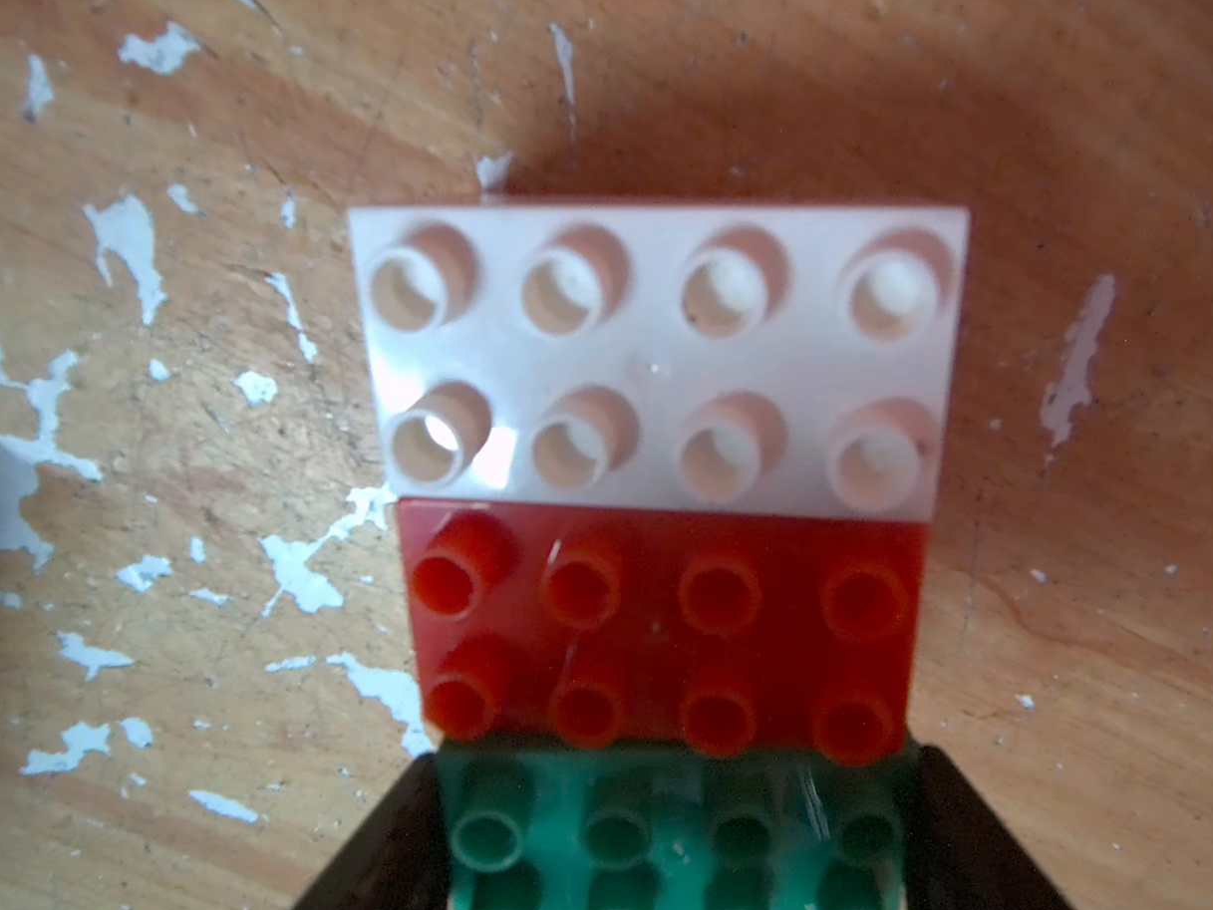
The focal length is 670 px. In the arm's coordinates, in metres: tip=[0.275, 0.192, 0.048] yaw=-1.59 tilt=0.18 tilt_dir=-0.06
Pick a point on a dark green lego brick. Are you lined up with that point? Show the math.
Dark green lego brick: pixel (631, 845)
Where the gripper would land: (686, 789)
Error right in the image ≈ -0.007 m
Error up in the image ≈ 0.001 m
Image right, in the arm's axes = (cos(yaw), sin(yaw)) = (cos(-1.59), sin(-1.59)) = (-0.019, -1.000)
Image up, in the arm's axes = (-sin(yaw), cos(yaw)) = (1.000, -0.019)
Move = error right · image right + error up · image up = -0.007 · (-0.019, -1.000) + 0.001 · (1.000, -0.019) = (0.001, 0.007) m
Target = tip + move = (0.275, 0.192) + (0.001, 0.007) = (0.276, 0.199) m
Length of the move = √(0.001² + 0.007²) = 0.007 m
Lined up (within 0.02 m)? 0.007 < 0.02, so yes
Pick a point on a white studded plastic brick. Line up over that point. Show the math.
White studded plastic brick: pixel (617, 355)
Where the gripper would land: (686, 789)
Error right in the image ≈ -0.008 m
Error up in the image ≈ 0.060 m
Image right, in the arm's axes = (cos(yaw), sin(yaw)) = (cos(-1.59), sin(-1.59)) = (-0.019, -1.000)
Image up, in the arm's axes = (-sin(yaw), cos(yaw)) = (1.000, -0.019)
Move = error right · image right + error up · image up = -0.008 · (-0.019, -1.000) + 0.060 · (1.000, -0.019) = (0.060, 0.007) m
Target = tip + move = (0.275, 0.192) + (0.060, 0.007) = (0.335, 0.199) m
Length of the move = √(0.060² + 0.007²) = 0.060 m
Lined up already (within 0.02 m)? 0.060 ≥ 0.02, so no
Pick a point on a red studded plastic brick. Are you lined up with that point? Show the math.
Red studded plastic brick: pixel (750, 658)
Where the gripper would land: (686, 789)
Error right in the image ≈ 0.008 m
Error up in the image ≈ 0.024 m
Image right, in the arm's axes = (cos(yaw), sin(yaw)) = (cos(-1.59), sin(-1.59)) = (-0.019, -1.000)
Image up, in the arm's axes = (-sin(yaw), cos(yaw)) = (1.000, -0.019)
Move = error right · image right + error up · image up = 0.008 · (-0.019, -1.000) + 0.024 · (1.000, -0.019) = (0.024, -0.008) m
Target = tip + move = (0.275, 0.192) + (0.024, -0.008) = (0.299, 0.184) m
Length of the move = √(0.024² + (-0.008)²) = 0.025 m
Lined up (within 0.02 m)? 0.025 ≥ 0.02, so no
